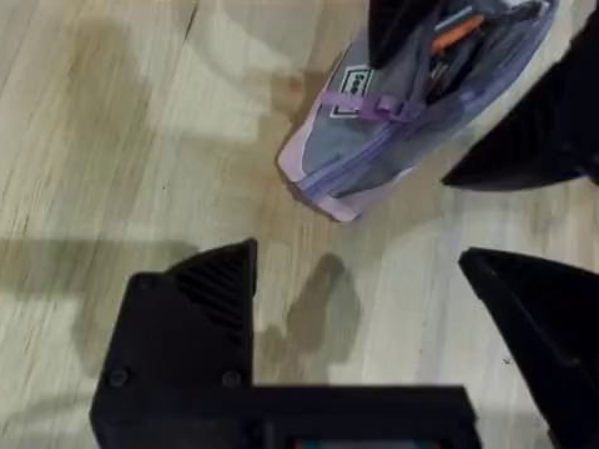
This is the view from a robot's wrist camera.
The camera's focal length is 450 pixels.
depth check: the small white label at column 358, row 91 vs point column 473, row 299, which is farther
Point column 473, row 299
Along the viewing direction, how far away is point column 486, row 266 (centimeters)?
20.9 centimeters
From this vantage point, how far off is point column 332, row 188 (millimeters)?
298 millimeters
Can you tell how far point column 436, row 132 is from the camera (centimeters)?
28.5 centimeters
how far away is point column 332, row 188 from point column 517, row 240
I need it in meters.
0.202 meters
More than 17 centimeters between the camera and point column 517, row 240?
Yes
